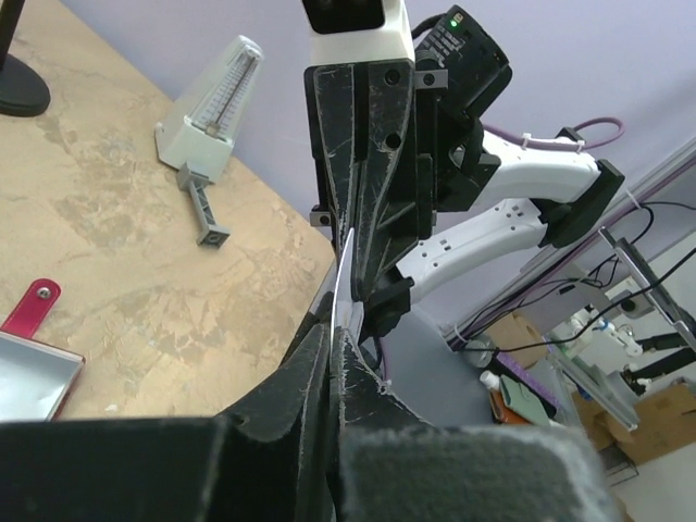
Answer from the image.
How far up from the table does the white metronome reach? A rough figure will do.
8 in

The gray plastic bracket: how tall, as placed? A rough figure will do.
1 in

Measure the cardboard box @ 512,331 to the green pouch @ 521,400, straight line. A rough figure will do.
6 in

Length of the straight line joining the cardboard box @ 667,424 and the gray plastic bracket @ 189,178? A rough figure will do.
112 in

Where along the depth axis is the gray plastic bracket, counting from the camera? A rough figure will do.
23 in

